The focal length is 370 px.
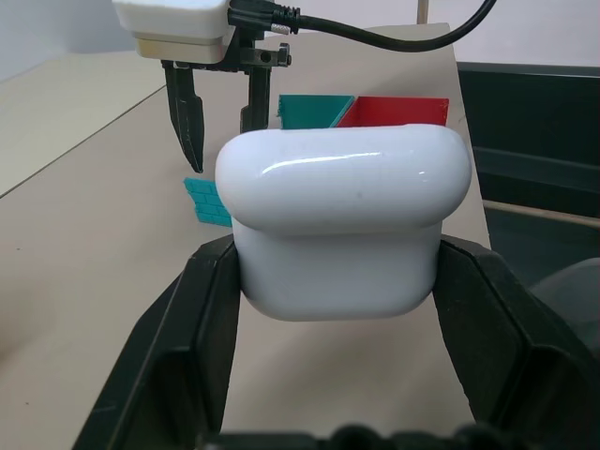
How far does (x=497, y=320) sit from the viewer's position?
0.065m

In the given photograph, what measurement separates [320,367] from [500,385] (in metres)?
0.089

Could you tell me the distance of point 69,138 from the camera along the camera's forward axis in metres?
0.391

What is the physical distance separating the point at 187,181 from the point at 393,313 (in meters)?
0.165

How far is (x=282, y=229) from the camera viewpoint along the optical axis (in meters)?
0.074

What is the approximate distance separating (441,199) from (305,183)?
0.084 ft

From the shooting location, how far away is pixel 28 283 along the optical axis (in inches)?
8.53

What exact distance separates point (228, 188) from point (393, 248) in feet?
0.127

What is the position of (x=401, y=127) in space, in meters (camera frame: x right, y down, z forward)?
(0.020, -0.020, 0.074)

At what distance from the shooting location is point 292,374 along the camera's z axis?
0.475 ft

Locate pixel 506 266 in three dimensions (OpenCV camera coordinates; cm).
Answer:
(4.1, 0.8, 7.3)

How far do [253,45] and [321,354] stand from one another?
0.548ft

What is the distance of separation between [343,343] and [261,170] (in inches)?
4.09

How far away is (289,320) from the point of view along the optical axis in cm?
9.0

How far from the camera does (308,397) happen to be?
5.34 inches

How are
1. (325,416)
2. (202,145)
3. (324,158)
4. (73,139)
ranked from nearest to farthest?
(324,158) → (325,416) → (202,145) → (73,139)

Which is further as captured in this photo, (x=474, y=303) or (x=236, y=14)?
(x=236, y=14)

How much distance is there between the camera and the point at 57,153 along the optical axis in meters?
0.363

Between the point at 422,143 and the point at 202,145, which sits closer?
the point at 422,143

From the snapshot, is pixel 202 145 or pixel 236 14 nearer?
pixel 236 14

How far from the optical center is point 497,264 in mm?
74

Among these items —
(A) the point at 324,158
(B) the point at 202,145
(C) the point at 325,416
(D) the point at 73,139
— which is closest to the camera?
(A) the point at 324,158

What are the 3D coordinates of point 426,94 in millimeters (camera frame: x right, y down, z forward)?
(122, -128, 355)
